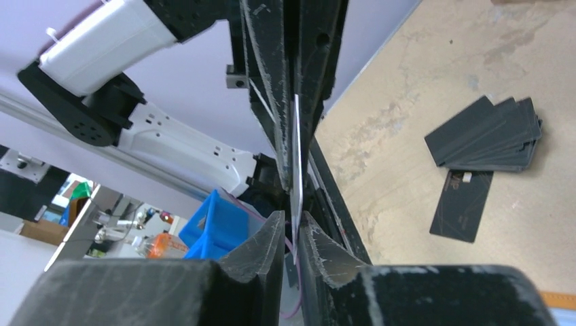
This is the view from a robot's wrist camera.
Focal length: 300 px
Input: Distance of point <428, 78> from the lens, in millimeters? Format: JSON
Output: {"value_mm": 477}
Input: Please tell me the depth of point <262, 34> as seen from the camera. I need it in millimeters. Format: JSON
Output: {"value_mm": 152}
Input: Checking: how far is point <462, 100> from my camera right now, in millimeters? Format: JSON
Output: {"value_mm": 399}
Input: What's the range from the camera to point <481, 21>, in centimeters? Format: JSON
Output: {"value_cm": 43.8}
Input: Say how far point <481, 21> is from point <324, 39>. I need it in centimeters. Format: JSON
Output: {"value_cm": 41.5}
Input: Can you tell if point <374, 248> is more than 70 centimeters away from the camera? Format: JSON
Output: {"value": false}
